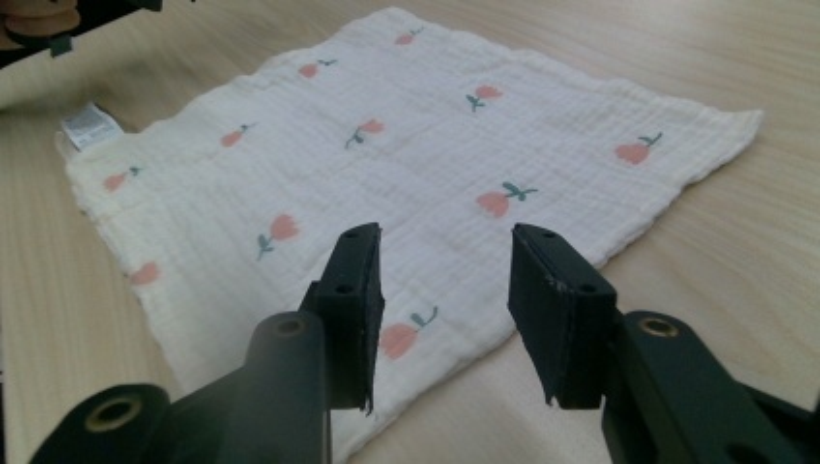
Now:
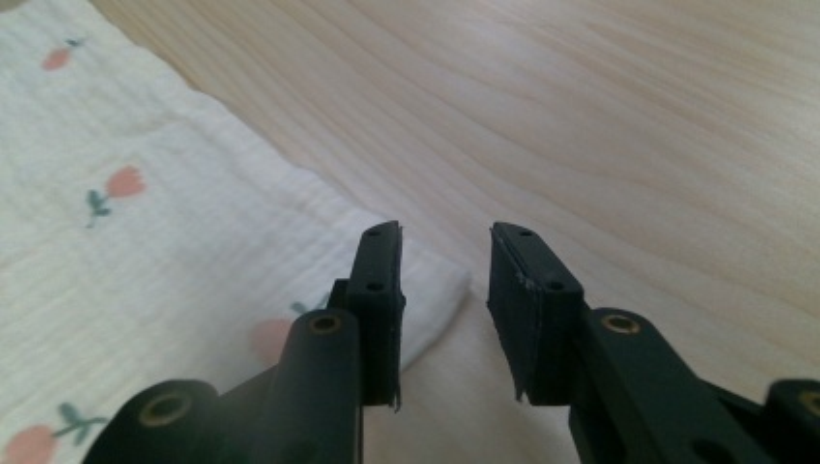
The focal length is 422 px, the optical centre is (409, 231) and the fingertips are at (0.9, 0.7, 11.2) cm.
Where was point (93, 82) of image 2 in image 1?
[441, 47]
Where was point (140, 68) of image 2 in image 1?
[472, 39]
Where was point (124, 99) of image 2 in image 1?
[466, 55]
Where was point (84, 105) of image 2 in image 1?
[436, 60]
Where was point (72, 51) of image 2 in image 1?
[414, 36]
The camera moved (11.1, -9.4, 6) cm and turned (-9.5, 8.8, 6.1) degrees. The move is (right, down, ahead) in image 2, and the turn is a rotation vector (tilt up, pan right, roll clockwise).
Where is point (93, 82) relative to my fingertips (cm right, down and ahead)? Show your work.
Same point in image 1: (441, 47)
Lens distortion: small
With the camera's turn undone = (441, 47) rotated by (9.5, -8.8, -6.1) degrees = (350, -44)
Shift in x = 350 - 93 = 257 px
Pixels from centre = 350 - 409 = -59 px
Depth = (focal length * move right - pixels from centre * move ahead) / shift = (422 * 11.1 - (-59) * 6) / 257 = (4684.2 - (-354)) / 257 = 5038.2 / 257 = 19.6 cm
Right of the camera = (x - centre x) * depth / focal length = (93 - 409) * 19.6 / 422 = -14.7 cm
Down from the camera = (y - centre y) * depth / focal length = (82 - 231) * 19.6 / 422 = -6.9 cm
Offset = (right, down, depth) - fingertips = (-14.7, -6.9, 19.6) - (0.9, 0.7, 11.2) = (-15.6, -7.6, 8.4) cm
If I closed now, would that point be between the fingertips? no
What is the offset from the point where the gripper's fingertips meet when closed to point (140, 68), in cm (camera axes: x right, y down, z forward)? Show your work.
Same point in image 1: (472, 39)
Lens distortion: small
With the camera's turn undone = (472, 39) rotated by (9.5, -8.8, -6.1) degrees = (383, -54)
Shift in x = 383 - 140 = 243 px
Pixels from centre = 383 - 409 = -26 px
Depth = (focal length * move right - pixels from centre * move ahead) / shift = (422 * 11.1 - (-26) * 6) / 243 = (4684.2 - (-156)) / 243 = 4840.2 / 243 = 19.9 cm
Right of the camera ~ -12.8 cm
Down from the camera ~ -7.8 cm
Offset = (right, down, depth) - fingertips = (-12.8, -7.8, 19.9) - (0.9, 0.7, 11.2) = (-13.7, -8.5, 8.7) cm
If I closed now, would that point be between the fingertips? no
